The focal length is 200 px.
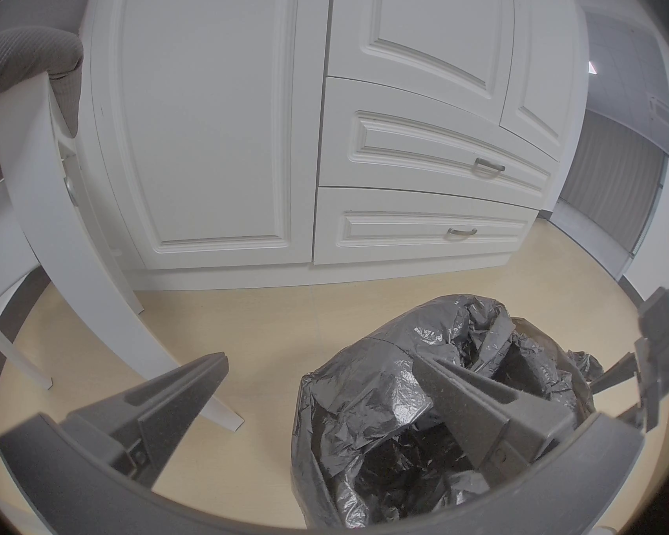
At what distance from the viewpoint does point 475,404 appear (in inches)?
2.12

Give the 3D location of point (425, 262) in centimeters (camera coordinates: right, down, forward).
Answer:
(26.2, -1.2, 56.0)

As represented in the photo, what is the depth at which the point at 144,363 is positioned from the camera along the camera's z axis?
92 millimetres

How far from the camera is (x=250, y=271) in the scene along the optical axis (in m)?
0.443

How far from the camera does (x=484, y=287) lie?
23.14 inches

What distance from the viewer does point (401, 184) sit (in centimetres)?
37.5

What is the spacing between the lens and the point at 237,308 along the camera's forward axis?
0.436 metres

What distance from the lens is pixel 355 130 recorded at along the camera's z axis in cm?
29.2

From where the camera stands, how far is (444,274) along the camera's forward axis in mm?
612

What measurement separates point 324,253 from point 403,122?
30.4 cm

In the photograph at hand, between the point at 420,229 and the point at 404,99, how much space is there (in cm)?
28.6

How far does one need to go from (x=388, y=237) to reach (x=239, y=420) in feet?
1.512

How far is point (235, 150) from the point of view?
0.887 ft

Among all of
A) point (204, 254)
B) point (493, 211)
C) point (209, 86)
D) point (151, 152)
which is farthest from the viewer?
point (493, 211)

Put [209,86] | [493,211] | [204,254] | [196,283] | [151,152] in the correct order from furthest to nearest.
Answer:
[493,211], [196,283], [204,254], [151,152], [209,86]

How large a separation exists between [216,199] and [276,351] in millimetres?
310

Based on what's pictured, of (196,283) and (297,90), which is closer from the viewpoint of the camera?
(297,90)

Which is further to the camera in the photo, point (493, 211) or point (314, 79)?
point (493, 211)

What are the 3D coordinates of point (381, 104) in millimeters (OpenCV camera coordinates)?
(81, -262, 269)

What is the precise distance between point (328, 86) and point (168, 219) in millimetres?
368

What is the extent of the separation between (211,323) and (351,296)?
1.104 ft

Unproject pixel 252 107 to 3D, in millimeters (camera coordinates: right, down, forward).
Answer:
(-119, -236, 234)

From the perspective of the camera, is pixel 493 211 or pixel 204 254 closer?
pixel 204 254
